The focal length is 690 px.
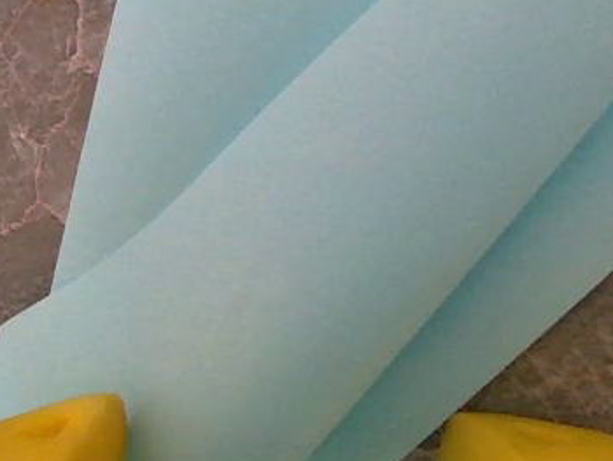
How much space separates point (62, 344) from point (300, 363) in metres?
0.04

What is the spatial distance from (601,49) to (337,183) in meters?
0.03

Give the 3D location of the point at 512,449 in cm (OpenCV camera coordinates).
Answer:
(2.3, 2.4, 7.8)

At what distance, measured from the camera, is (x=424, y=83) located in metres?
0.08

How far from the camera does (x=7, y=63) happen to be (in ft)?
0.36

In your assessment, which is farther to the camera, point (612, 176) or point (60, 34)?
point (60, 34)

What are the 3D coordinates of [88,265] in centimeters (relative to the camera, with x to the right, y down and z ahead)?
(-3.4, 0.5, 10.8)

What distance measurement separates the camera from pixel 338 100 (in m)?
0.09

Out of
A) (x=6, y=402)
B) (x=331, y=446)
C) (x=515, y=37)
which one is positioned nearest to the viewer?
(x=515, y=37)

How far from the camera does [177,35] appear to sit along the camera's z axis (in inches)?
3.76

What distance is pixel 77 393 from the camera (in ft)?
0.35

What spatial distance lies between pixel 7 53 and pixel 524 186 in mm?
83

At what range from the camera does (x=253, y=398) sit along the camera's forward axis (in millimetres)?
92

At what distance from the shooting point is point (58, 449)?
0.08 metres

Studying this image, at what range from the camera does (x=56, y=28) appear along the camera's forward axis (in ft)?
0.34

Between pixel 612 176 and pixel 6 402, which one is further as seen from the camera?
pixel 6 402

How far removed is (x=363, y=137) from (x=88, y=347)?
5.4cm

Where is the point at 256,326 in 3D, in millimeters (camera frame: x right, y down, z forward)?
(-7, 12, 91)

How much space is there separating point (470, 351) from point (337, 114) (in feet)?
0.11

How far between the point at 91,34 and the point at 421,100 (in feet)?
0.17

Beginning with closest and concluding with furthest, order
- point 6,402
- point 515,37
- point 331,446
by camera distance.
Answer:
point 515,37 < point 331,446 < point 6,402

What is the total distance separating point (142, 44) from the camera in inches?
3.86

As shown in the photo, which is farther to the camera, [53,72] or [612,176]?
[53,72]
